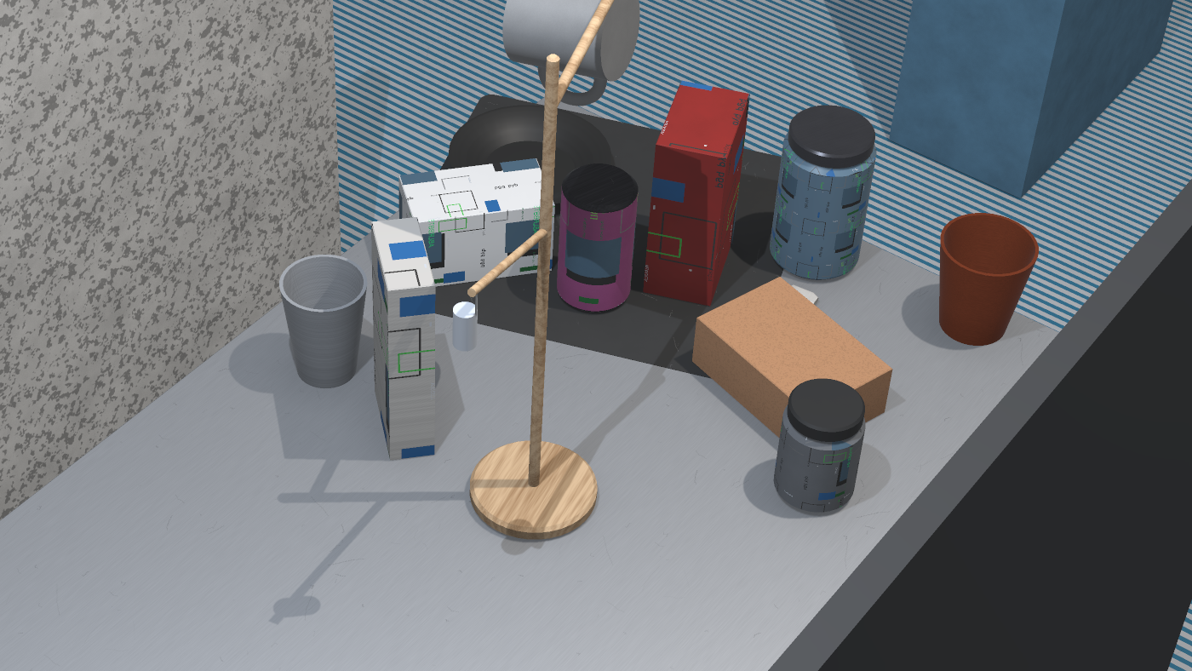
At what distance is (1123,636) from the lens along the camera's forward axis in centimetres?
189.3

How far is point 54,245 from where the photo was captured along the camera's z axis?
218.8 cm

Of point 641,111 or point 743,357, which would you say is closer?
point 743,357

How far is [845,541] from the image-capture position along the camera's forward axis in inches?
72.15

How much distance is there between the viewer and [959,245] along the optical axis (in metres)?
2.016

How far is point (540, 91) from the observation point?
3.437 m

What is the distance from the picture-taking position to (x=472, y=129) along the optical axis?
2.180 meters

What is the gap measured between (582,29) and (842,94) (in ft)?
6.124

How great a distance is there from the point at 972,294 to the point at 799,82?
5.129 ft

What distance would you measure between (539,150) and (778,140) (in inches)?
48.90

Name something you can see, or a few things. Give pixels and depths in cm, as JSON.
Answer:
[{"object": "box", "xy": [783, 352], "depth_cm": 191.7}, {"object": "cup", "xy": [324, 317], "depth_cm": 186.5}]

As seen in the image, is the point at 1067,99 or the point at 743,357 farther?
the point at 1067,99

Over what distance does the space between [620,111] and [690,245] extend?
4.725ft

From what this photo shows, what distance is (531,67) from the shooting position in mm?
3481

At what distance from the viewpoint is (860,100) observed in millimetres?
3462

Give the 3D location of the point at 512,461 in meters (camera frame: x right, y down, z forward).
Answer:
(-0.068, 0.103, 1.861)

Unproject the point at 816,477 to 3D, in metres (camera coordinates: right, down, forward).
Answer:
(0.177, 0.113, 1.820)

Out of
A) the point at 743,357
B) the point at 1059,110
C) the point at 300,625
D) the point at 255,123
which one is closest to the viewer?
the point at 300,625
